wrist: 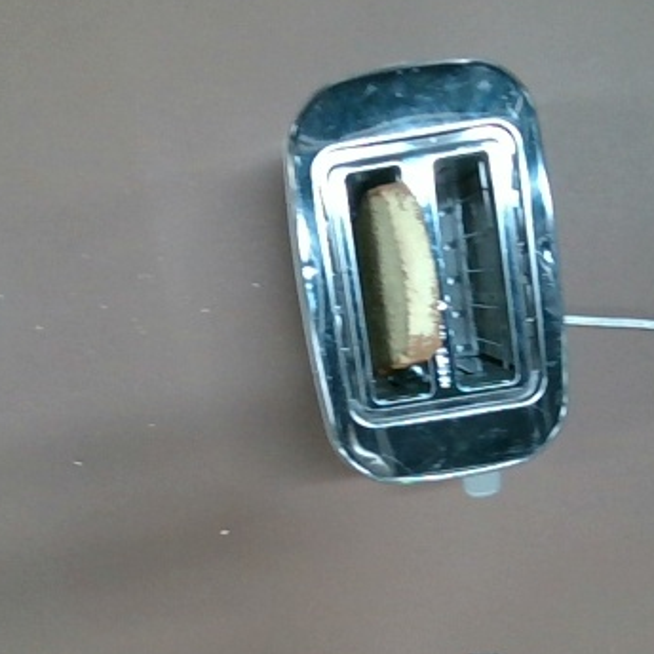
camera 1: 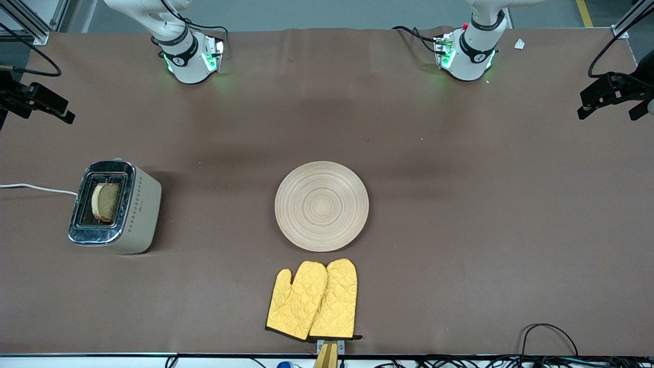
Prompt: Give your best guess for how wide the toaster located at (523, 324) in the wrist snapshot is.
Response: 6.1 inches

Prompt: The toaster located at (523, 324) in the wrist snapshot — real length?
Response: 9.7 inches

